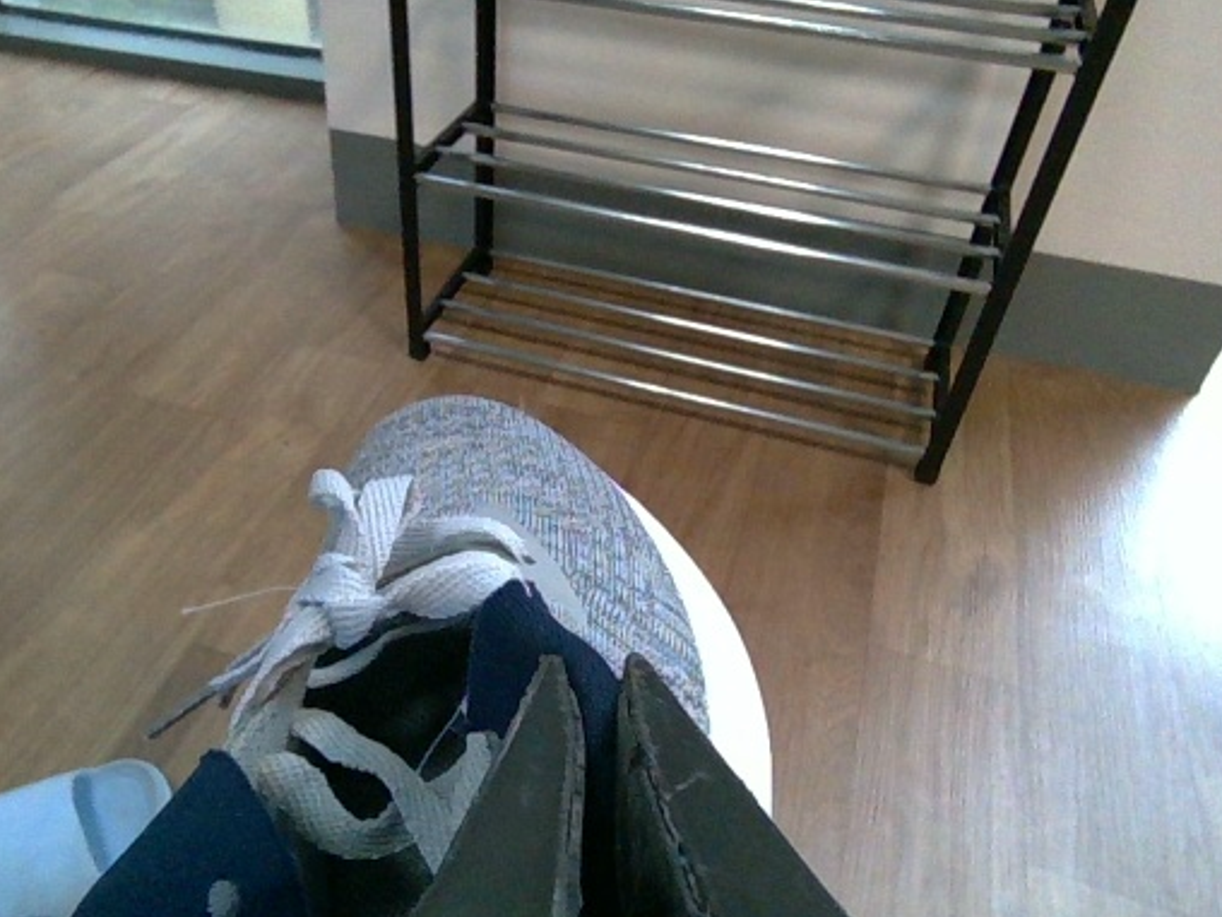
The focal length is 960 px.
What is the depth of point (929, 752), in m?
0.645
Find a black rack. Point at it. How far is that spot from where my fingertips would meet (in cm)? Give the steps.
Where the fingertips would meet: at (595, 687), depth ≈ 10.0 cm
Black rack: at (864, 386), depth ≈ 95.4 cm
Ahead = object depth - fingertip depth = 95.4 - 10.0 = 85.4 cm
Right of the fingertips ≈ 33.5 cm
Down from the fingertips ≈ -10.8 cm
Distance = √(ahead² + right² + down²) = √(85.4² + 33.5² + (-10.8)²) = 92.4 cm
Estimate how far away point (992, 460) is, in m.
0.868
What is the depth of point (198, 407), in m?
0.907
